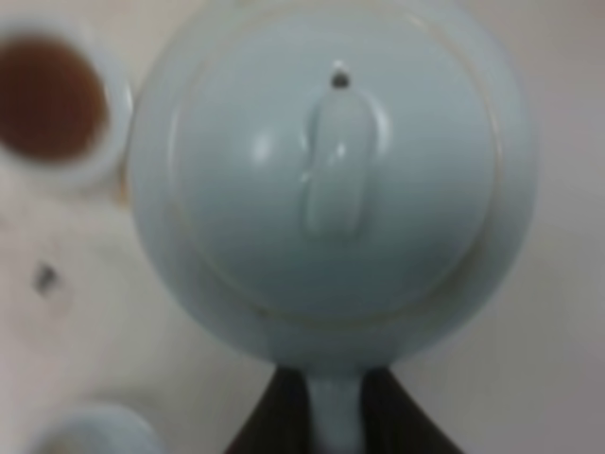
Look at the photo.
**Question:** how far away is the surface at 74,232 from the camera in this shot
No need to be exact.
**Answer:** About 25 cm

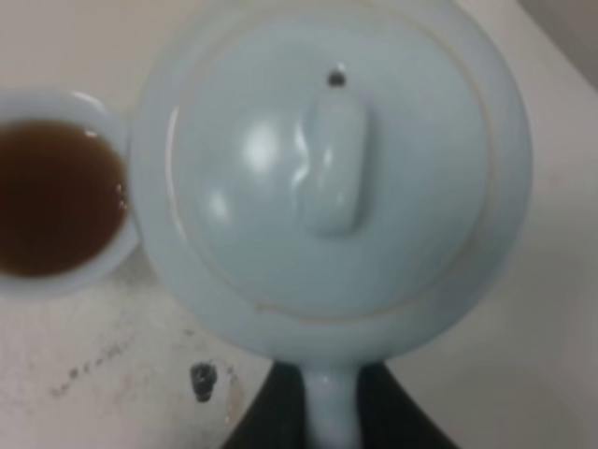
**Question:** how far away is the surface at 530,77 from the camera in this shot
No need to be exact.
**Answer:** About 24 cm

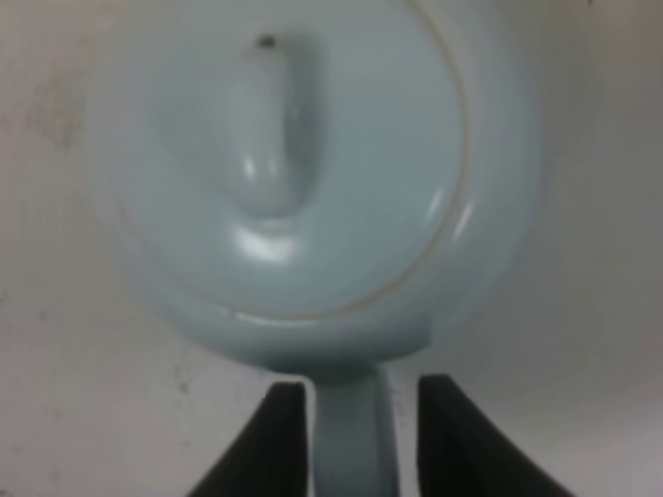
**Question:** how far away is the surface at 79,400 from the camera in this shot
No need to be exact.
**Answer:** About 18 cm

